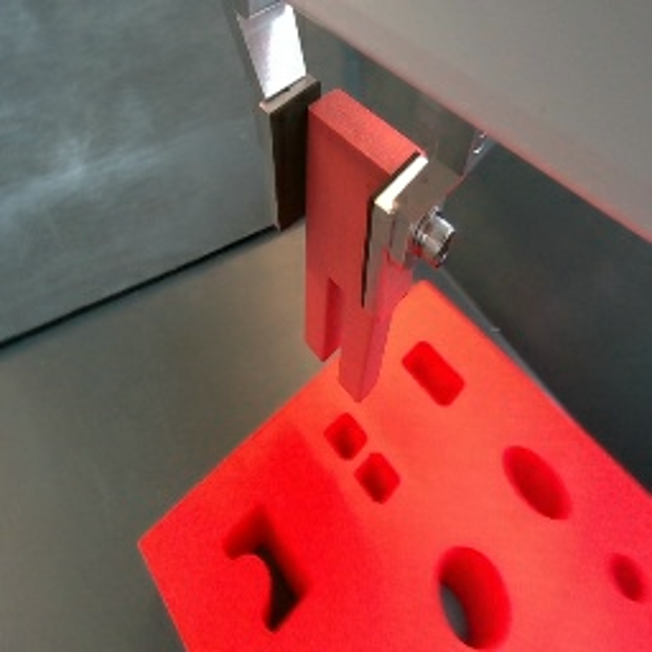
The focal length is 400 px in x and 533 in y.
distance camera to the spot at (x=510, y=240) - 0.331 metres.
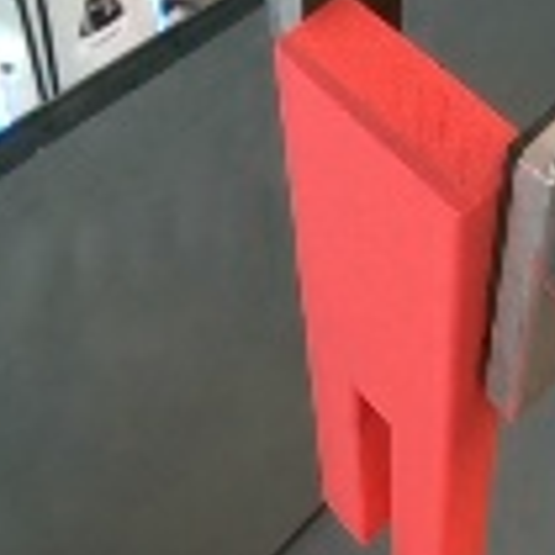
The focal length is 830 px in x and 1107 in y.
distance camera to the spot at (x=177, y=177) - 0.476 metres.
